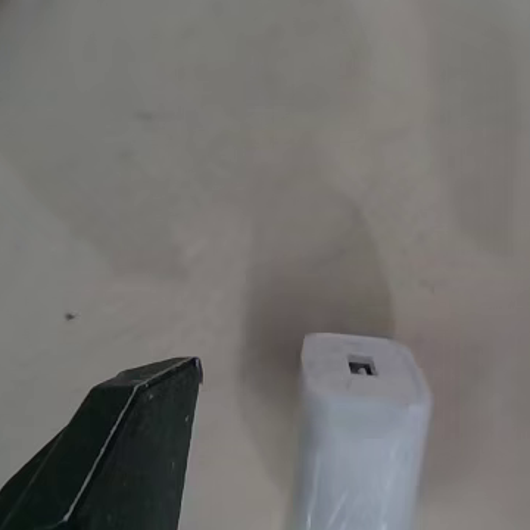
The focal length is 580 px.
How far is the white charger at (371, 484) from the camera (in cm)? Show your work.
True span ~ 2.4 cm
Edges: (296, 478), (417, 488)
Span in the image = sqrt((417 - 296)**2 + (488 - 478)**2) = 121 px
Depth = focal length * true span / span in the image = 580 * 2.4 / 121 = 11.5 cm
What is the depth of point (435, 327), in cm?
13.3
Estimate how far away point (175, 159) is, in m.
0.121
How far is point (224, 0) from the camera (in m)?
0.112
